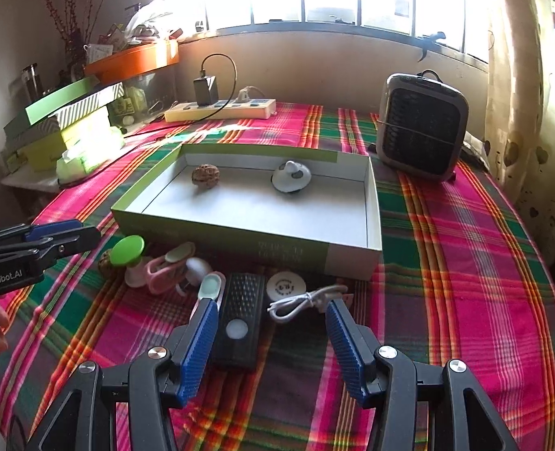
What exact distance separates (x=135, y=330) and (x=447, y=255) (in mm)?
278

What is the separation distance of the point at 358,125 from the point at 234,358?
1.519 feet

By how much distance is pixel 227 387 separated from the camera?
0.417ft

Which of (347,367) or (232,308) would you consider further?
(232,308)

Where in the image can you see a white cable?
(304, 300)

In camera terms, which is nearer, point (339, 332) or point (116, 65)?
point (339, 332)

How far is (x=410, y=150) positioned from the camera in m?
0.281

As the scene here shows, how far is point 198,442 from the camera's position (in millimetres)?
98

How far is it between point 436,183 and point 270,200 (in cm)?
23.3

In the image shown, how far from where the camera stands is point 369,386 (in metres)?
0.064

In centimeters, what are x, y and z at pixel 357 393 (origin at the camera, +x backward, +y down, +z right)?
(-6.6, 5.5, 2.7)

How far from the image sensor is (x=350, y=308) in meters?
0.169

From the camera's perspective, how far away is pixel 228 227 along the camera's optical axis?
0.595 feet

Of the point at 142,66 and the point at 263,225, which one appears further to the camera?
the point at 142,66

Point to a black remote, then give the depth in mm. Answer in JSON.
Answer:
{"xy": [238, 321], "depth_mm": 140}

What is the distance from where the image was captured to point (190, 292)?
180 millimetres

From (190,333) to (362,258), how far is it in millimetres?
128

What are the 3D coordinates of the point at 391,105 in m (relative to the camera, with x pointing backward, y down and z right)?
(-0.265, -0.153, 0.144)

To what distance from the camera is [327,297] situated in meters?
0.154
